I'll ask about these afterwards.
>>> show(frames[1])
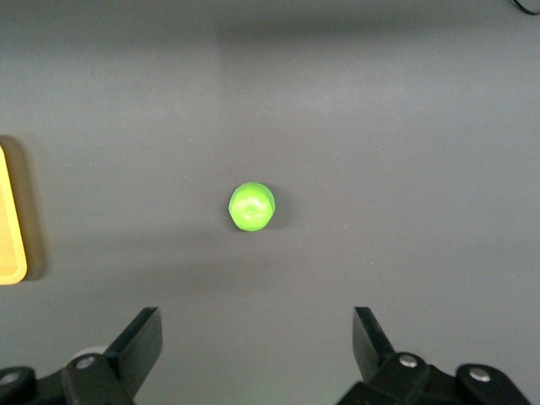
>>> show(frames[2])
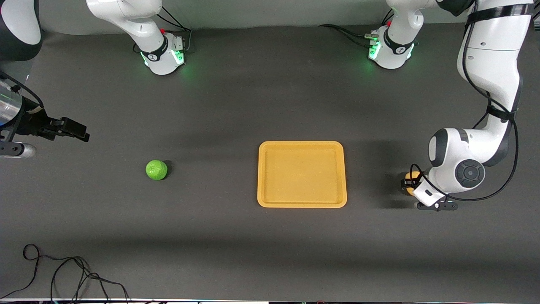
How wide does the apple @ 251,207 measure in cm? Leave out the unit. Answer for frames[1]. 7.5
